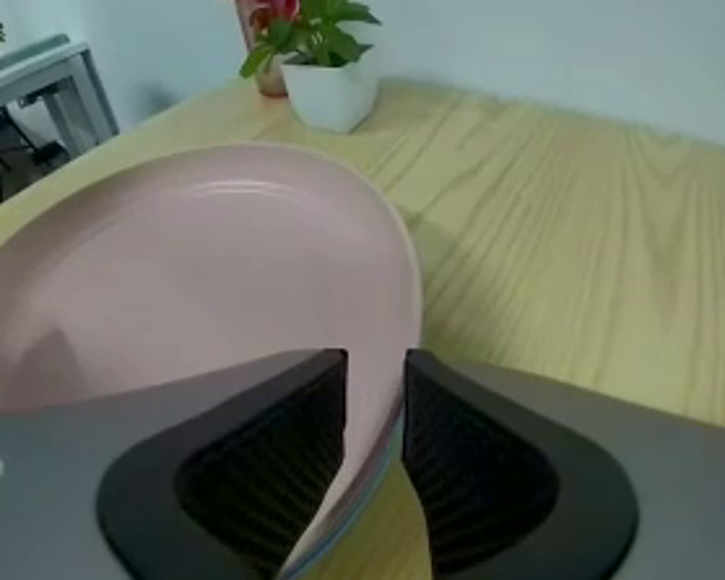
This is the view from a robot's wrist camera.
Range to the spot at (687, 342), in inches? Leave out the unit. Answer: 6.6
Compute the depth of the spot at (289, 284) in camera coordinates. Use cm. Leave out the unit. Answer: 17.9
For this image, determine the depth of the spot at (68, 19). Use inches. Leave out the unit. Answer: 33.9
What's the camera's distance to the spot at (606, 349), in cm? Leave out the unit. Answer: 17.7
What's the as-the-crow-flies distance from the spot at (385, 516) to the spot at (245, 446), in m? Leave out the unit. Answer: 0.100
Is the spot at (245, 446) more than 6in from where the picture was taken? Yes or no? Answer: no
